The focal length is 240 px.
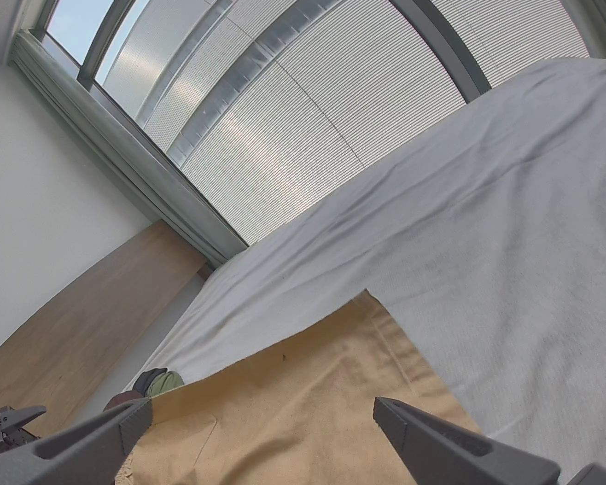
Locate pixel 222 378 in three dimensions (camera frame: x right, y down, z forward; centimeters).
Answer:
(-10.6, 18.5, 27.9)

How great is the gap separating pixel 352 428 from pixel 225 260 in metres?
1.296

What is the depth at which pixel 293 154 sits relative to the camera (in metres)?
1.148

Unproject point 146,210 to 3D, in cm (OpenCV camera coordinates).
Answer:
(-93.4, -22.5, 126.0)

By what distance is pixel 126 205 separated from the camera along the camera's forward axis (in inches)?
48.17

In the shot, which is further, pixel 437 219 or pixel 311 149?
pixel 311 149

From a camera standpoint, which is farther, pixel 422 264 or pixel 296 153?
pixel 296 153

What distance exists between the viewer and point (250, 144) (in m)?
1.156

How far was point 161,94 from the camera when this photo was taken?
1.109 m

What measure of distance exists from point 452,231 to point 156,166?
4.445 ft

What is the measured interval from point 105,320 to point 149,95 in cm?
126.1

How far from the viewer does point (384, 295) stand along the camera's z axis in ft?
0.955

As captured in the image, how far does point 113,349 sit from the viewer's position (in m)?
0.713

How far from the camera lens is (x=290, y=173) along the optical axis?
118.7cm

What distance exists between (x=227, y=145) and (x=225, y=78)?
33.6cm

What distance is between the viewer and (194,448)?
20.5cm

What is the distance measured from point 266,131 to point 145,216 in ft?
2.910

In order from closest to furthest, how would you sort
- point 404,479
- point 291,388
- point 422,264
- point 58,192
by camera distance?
point 404,479
point 291,388
point 422,264
point 58,192

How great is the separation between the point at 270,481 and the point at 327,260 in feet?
1.285

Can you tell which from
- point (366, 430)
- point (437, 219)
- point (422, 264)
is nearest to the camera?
point (366, 430)

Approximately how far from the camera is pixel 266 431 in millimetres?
179

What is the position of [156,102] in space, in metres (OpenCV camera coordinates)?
(-0.799, -0.845, 1.135)

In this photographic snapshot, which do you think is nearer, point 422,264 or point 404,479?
point 404,479
